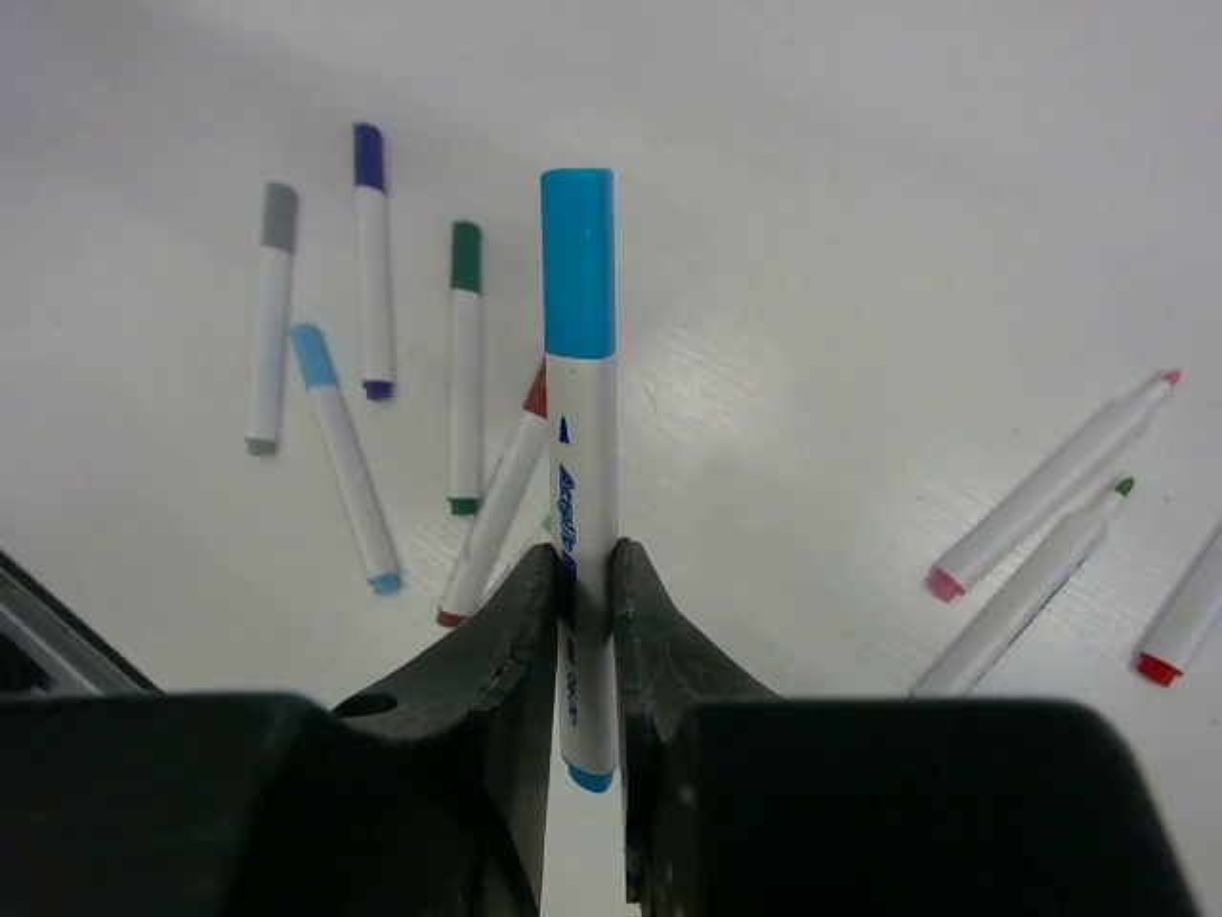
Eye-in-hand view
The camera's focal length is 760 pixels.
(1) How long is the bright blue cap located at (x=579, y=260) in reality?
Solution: Roughly 30 millimetres
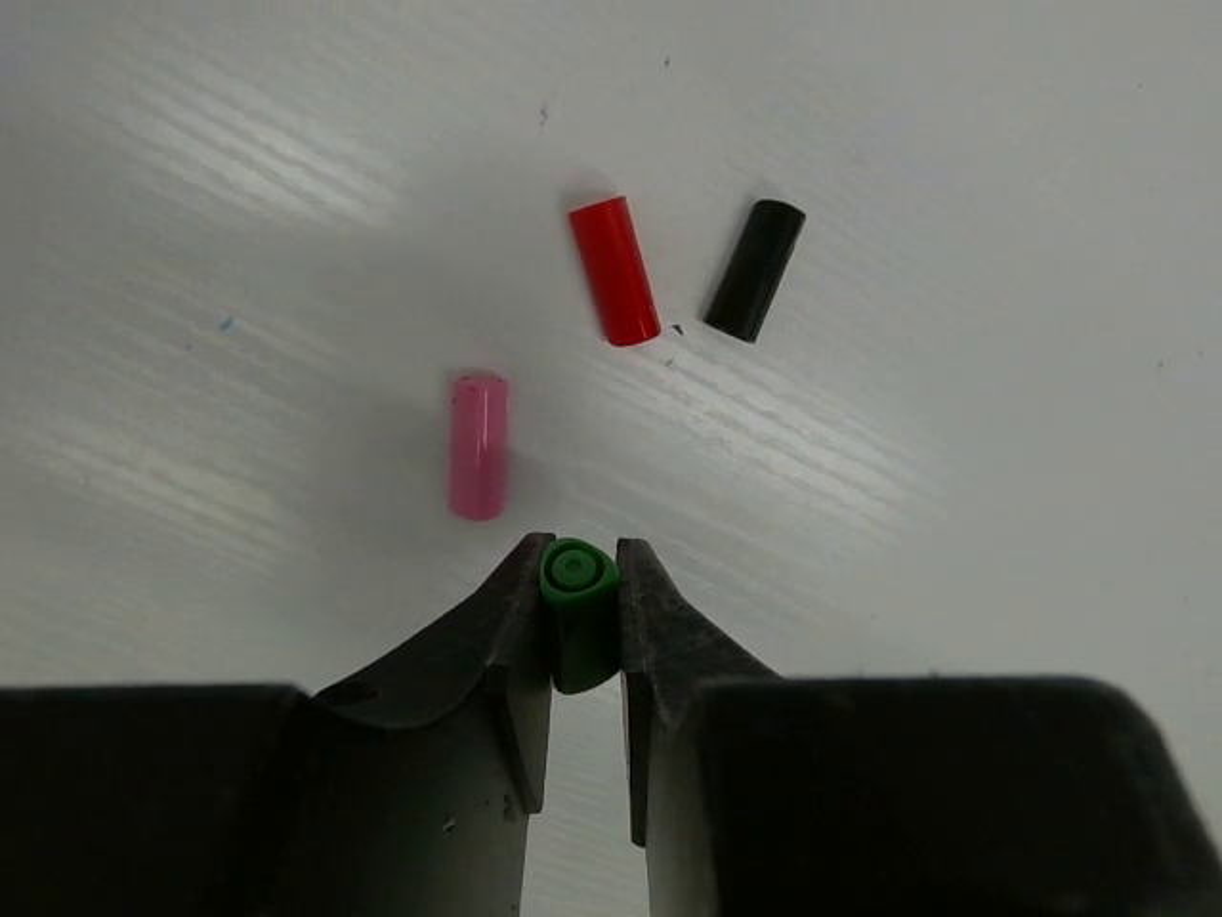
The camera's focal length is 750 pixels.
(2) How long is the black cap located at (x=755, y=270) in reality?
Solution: Roughly 30 millimetres
